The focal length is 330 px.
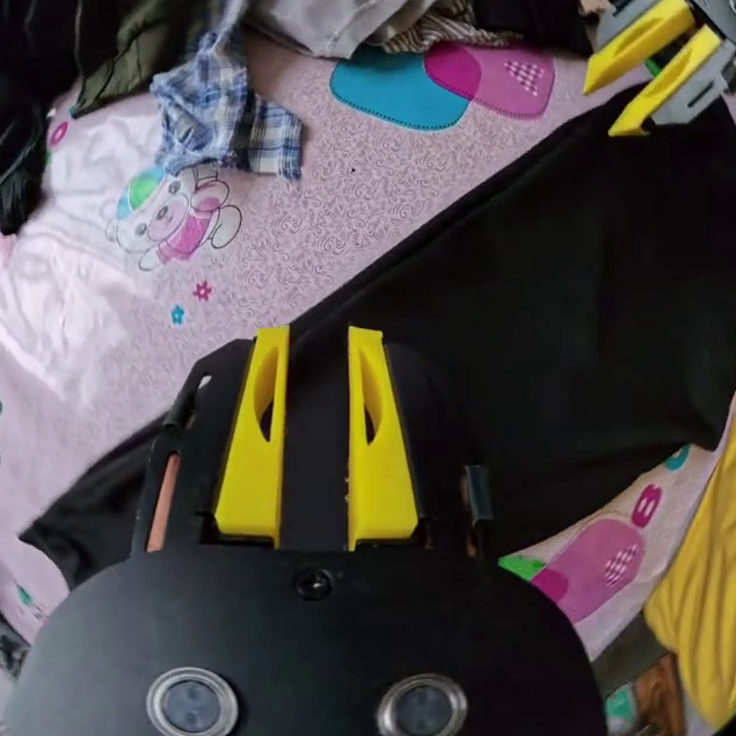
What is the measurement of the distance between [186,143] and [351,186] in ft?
0.541

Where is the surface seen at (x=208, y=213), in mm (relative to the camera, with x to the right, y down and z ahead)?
(-142, -140, 250)

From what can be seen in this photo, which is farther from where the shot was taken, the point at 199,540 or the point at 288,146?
the point at 288,146

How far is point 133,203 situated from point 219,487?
33.9 centimetres

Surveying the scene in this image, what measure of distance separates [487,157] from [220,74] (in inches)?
10.46

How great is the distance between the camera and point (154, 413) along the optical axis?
260 mm

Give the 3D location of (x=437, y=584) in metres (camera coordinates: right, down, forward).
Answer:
(0.014, 0.039, 0.053)

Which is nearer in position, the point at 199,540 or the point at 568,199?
the point at 199,540

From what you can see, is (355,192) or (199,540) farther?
(355,192)

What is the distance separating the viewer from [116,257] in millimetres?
253

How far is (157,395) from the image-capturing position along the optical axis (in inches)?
10.22

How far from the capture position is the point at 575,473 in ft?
0.804

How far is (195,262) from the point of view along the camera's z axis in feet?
0.829

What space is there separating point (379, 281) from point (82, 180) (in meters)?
0.383

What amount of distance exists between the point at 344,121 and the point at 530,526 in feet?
1.282

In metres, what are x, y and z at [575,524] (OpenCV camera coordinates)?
(0.199, 0.147, 0.259)

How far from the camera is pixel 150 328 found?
25.7 centimetres

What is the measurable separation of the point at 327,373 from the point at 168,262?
7.22 inches

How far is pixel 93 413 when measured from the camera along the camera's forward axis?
260mm

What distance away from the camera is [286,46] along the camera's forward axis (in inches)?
9.16

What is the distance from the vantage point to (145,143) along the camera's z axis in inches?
9.57
